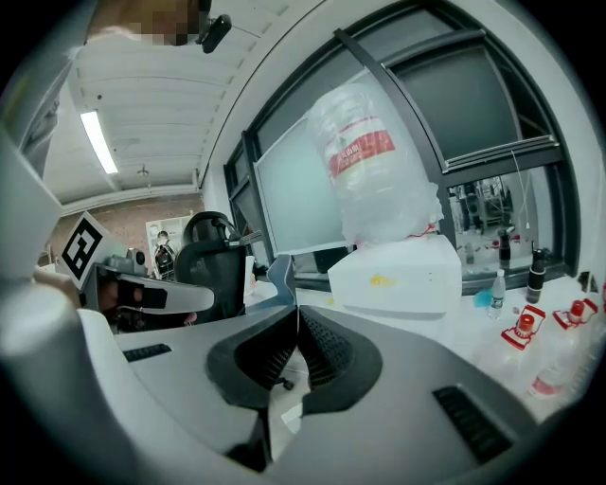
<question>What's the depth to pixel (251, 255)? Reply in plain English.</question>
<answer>99 inches or so.</answer>
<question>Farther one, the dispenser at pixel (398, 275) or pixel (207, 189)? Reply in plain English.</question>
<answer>Pixel (207, 189).</answer>
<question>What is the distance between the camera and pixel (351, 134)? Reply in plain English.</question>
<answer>It's roughly 11 inches from the lens.</answer>
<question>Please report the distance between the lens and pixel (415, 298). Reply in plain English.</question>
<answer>That's 9 inches.</answer>
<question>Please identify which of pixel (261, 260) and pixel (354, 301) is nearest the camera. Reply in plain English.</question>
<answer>Going with pixel (354, 301).</answer>
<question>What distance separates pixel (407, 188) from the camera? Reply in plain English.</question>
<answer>About 10 inches from the camera.</answer>
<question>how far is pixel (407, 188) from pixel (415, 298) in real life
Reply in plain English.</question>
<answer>Estimated: 9 inches.</answer>
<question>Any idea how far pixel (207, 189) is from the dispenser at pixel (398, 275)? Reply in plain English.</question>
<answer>roughly 128 inches</answer>
